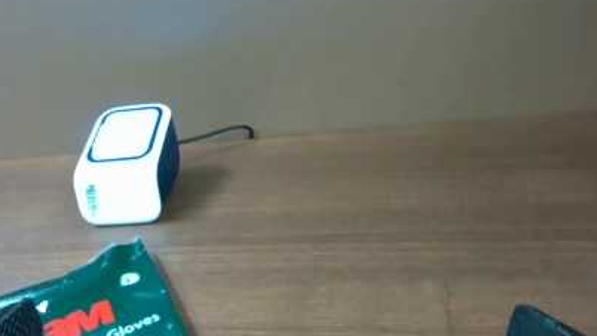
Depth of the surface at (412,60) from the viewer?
That's 22.9 inches.

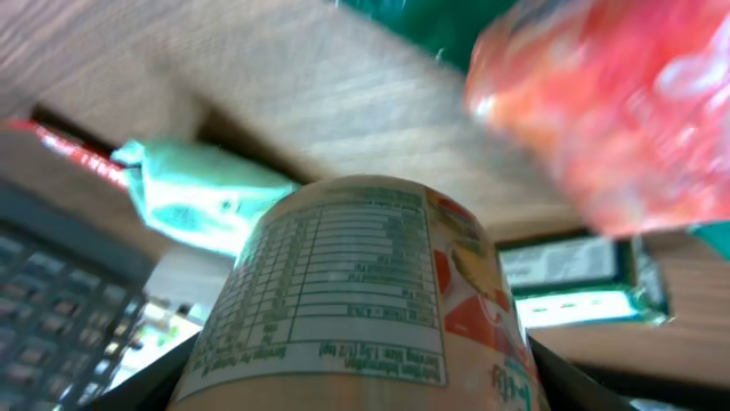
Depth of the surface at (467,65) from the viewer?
That's 3.8 inches.

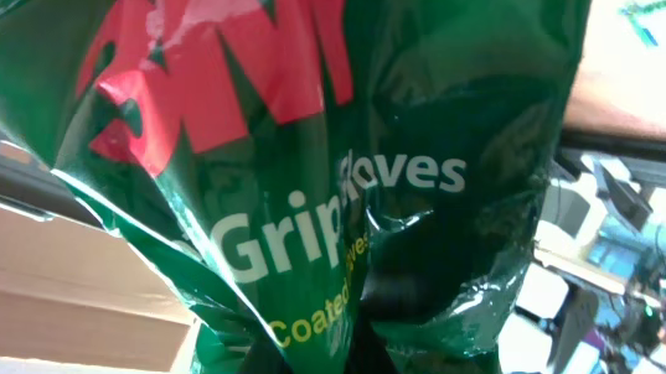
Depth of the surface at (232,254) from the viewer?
That's 2.4 inches.

